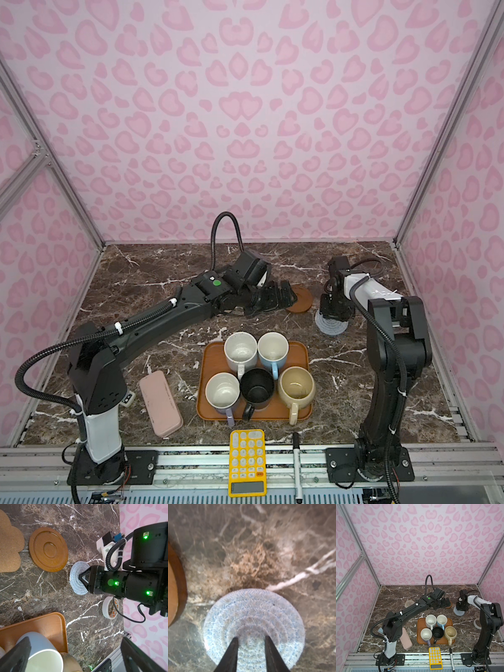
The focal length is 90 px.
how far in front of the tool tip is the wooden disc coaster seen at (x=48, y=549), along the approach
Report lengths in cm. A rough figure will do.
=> Something like 21 cm.
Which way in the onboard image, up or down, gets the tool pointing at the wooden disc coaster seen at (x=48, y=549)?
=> Shift up.
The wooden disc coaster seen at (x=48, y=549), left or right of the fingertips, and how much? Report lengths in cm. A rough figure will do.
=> From here, 7 cm left.
